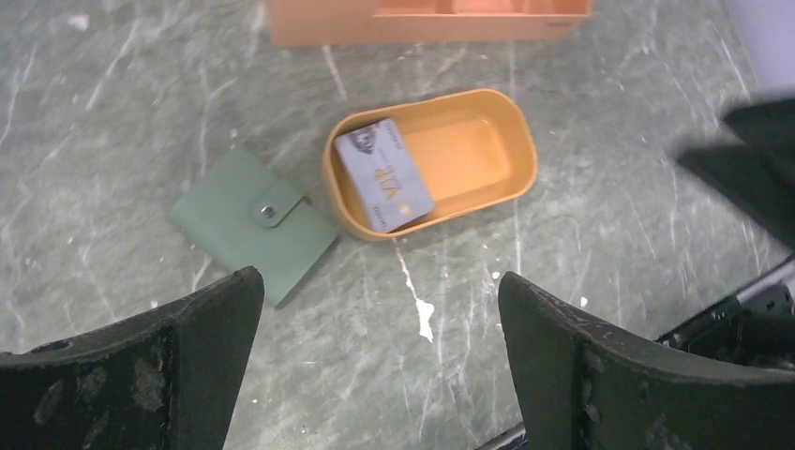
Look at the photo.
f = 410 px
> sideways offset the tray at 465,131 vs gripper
It comes to 71 mm right.
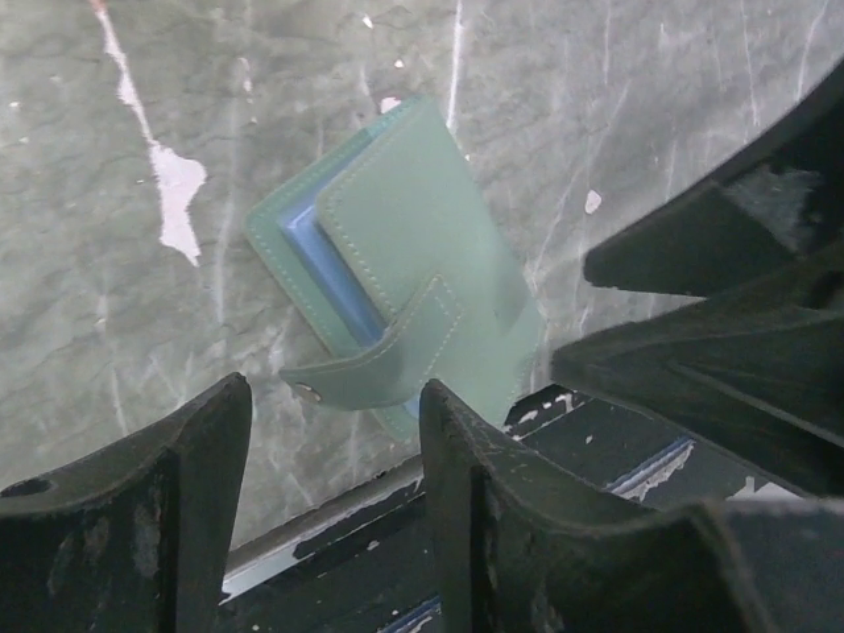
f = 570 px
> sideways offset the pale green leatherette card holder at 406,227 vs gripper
It comes to 21 mm right.
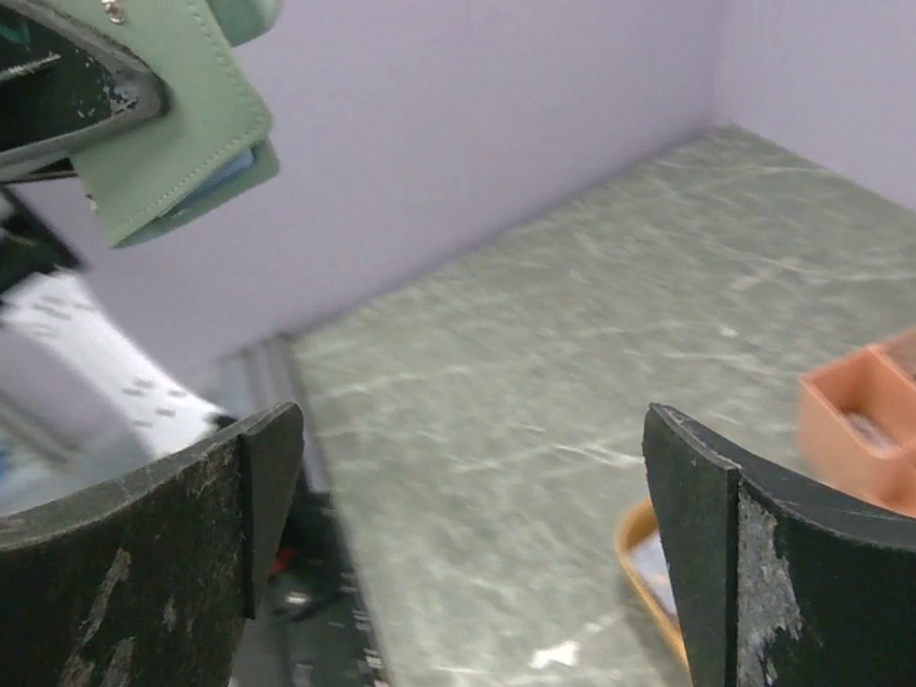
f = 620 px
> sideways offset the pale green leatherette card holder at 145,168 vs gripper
It comes to 102 mm left.
